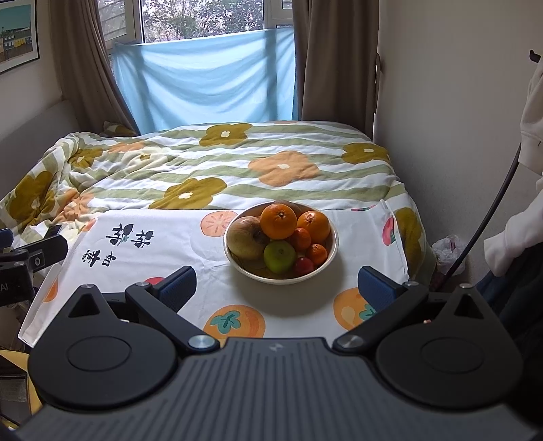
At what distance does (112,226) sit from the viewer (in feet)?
1.682

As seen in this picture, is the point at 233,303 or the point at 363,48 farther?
the point at 363,48

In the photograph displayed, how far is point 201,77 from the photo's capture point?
1500mm

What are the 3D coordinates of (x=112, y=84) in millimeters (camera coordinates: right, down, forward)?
(-1147, -879, 1368)

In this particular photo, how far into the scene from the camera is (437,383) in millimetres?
36

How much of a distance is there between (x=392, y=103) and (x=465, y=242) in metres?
0.858

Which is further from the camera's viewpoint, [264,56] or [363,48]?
[264,56]

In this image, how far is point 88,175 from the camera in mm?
1019

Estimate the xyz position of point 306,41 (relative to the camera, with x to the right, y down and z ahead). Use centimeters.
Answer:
(19.6, -100.4, 128.0)

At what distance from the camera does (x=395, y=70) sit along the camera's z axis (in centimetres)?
109.2

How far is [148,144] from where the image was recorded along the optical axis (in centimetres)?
126.1

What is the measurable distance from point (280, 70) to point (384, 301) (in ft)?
5.609

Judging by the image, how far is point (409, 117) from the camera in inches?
41.64

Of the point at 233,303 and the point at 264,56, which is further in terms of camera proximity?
the point at 264,56

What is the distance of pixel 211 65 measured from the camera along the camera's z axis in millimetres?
1462

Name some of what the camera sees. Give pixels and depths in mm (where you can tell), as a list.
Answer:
- yellowish apple (244, 243): 393 mm
- cable (489, 217)
- cream bowl (331, 253): 408 mm
- small red fruit (304, 266): 387 mm
- plastic bag (448, 251): 749 mm
- green fruit (279, 256): 387 mm

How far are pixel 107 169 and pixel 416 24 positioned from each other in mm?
1666

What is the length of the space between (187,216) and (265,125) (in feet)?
3.122
